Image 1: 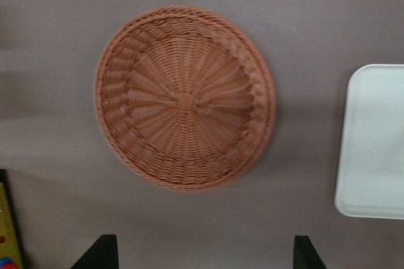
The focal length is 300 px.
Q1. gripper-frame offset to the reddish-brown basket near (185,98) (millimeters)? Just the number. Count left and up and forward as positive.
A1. [61, 72, 363]

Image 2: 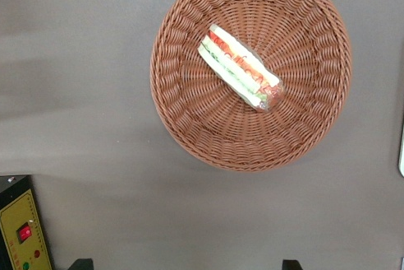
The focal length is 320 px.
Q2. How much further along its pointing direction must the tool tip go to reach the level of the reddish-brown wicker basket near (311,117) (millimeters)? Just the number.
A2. 361

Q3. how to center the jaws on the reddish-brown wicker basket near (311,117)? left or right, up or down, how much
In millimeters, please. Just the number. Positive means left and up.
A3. [-169, 65]

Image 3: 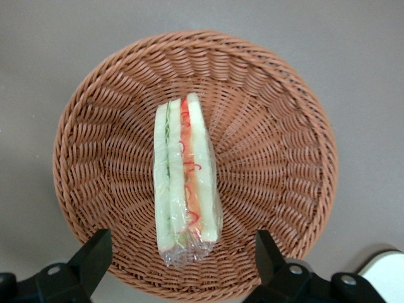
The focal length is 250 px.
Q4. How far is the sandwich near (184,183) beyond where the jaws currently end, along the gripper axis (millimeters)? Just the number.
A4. 41

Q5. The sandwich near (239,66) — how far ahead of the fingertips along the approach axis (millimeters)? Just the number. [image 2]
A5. 282

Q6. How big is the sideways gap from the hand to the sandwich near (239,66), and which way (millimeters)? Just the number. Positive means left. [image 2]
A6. -48

